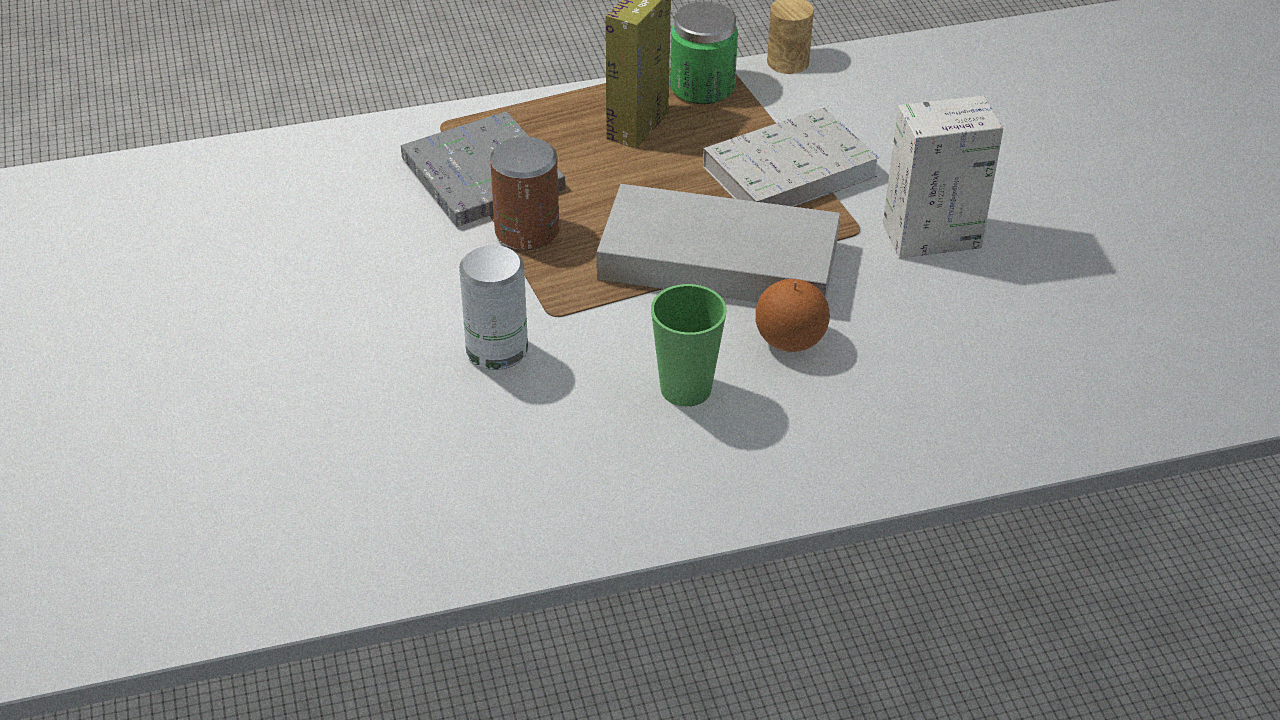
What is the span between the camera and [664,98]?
2.159 m

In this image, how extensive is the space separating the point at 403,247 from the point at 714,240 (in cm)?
35.5

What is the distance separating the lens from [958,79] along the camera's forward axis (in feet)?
7.384

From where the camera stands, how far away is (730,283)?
192.0 centimetres

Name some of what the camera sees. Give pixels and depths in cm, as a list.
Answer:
- can (525, 193): 193.3 cm
- cup (683, 350): 175.0 cm

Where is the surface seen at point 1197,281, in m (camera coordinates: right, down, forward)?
(0.622, -0.088, 1.967)

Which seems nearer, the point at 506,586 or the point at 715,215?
the point at 506,586

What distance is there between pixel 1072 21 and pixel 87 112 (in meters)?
1.823

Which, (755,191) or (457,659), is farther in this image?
(457,659)

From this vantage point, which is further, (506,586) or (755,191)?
(755,191)

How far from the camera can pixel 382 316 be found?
1.914 metres

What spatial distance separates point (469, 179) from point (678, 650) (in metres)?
0.717

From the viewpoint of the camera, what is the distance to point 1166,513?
8.341 ft

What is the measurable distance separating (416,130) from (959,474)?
822 millimetres

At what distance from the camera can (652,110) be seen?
2.138 meters

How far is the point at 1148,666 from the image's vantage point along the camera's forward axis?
7.691 feet

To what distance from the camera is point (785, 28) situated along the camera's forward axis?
87.05 inches

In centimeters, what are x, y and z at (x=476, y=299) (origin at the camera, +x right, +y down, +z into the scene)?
(-16.6, -6.1, 178.5)
